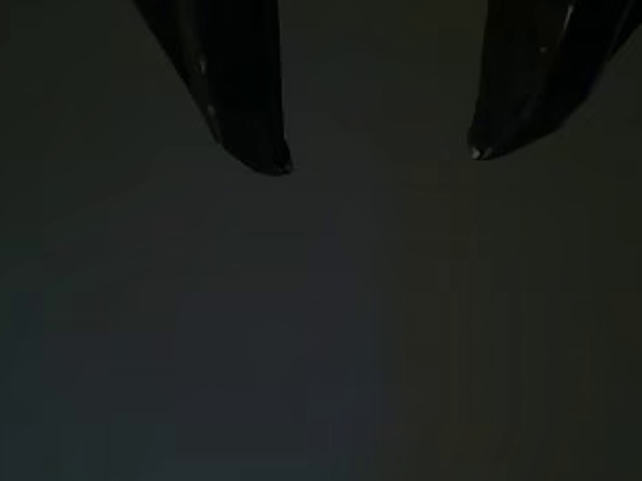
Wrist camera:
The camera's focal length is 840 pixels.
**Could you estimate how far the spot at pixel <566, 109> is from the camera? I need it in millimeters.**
About 90 millimeters.

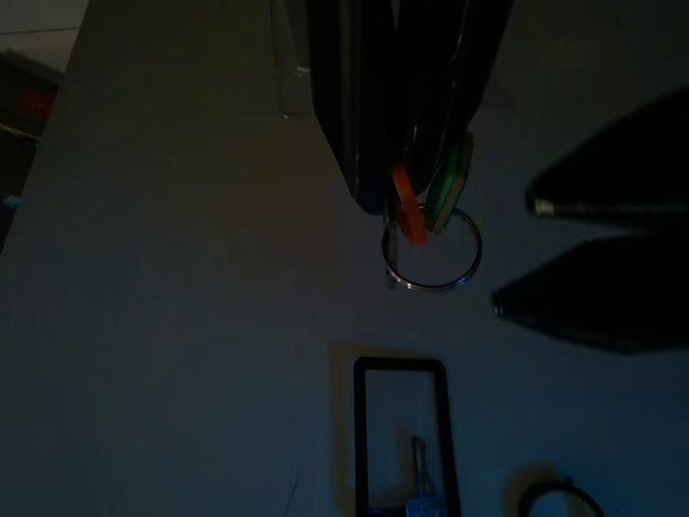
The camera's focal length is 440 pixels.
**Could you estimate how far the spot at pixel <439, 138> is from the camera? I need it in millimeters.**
About 81 millimeters.

